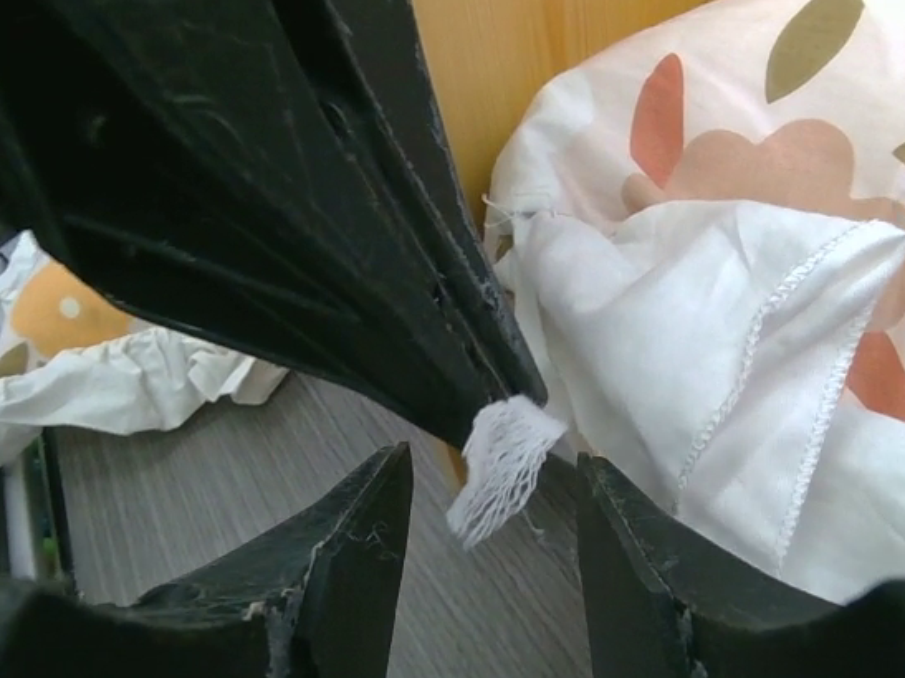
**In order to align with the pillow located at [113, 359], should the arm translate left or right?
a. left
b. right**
a. left

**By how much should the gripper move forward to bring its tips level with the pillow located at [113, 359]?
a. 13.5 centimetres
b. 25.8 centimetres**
a. 13.5 centimetres

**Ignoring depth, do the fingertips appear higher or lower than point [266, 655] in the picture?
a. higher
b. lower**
a. higher

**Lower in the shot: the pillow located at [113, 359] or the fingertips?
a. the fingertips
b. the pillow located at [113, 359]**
a. the fingertips

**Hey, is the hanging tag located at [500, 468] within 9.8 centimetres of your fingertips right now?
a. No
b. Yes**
b. Yes

